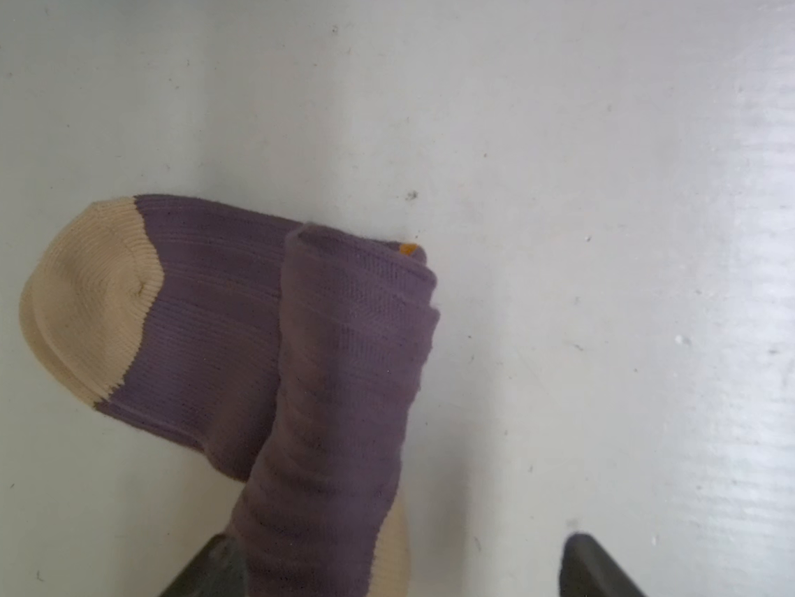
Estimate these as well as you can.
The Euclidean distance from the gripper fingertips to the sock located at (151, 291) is 0.14 meters.
